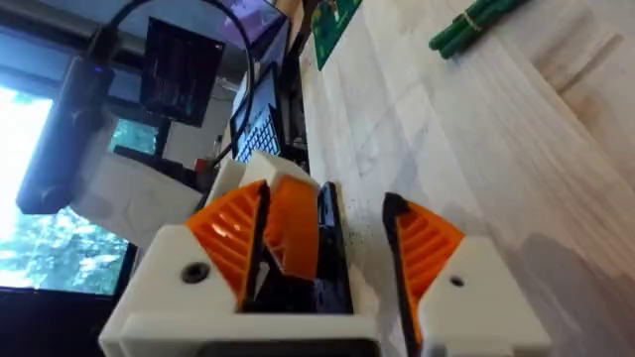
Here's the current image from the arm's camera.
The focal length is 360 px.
- At what distance from the camera does point (x=67, y=317) appear in m?
- about 1.19 m
- For this image, determine the depth of point (x=619, y=264). Use m.
- about 0.19 m
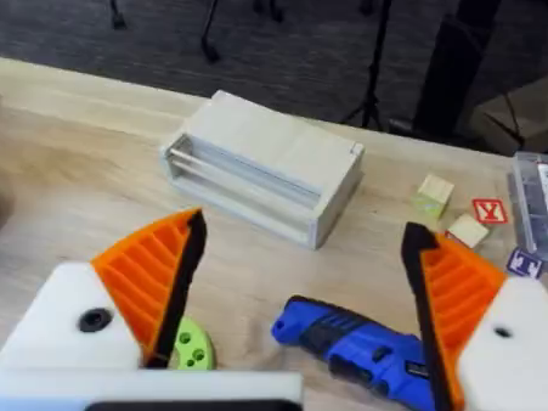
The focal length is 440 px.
- At what distance from the camera does point (x=101, y=185) appear in m?
- about 0.50 m
- For this image, determine the depth of point (x=79, y=31). Use m.
- about 2.31 m
